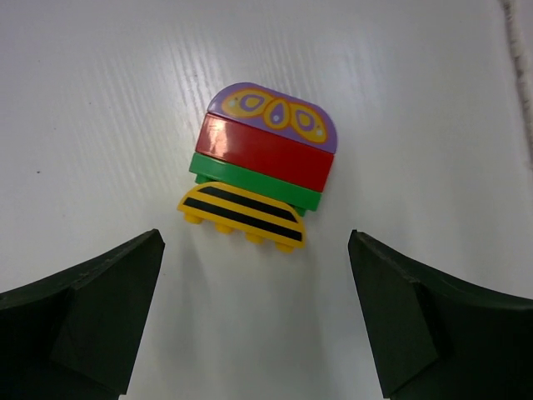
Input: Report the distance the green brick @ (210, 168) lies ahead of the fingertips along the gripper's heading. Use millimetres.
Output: 28mm forward.
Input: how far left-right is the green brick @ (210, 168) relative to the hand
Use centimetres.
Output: About 2.1cm to the left, I think.
